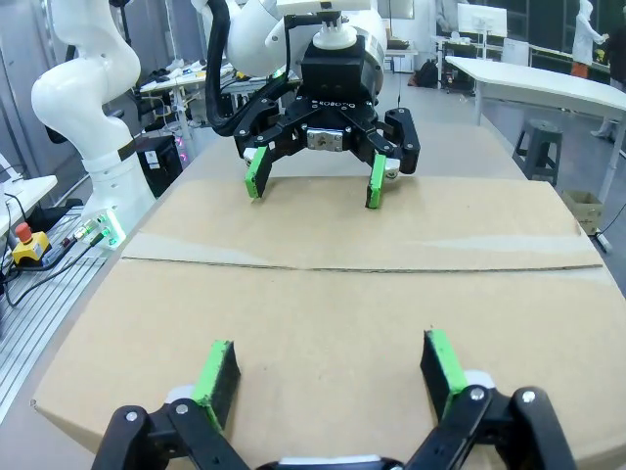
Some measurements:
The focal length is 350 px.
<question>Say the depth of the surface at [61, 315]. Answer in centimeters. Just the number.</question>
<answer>52.8</answer>
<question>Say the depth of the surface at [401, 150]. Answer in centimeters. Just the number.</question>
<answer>26.0</answer>
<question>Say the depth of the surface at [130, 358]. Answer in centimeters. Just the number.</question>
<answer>16.4</answer>
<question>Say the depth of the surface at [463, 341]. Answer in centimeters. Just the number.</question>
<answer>15.8</answer>
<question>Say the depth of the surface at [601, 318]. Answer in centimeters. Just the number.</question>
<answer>15.1</answer>
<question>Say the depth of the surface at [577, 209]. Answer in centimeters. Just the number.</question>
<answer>152.3</answer>
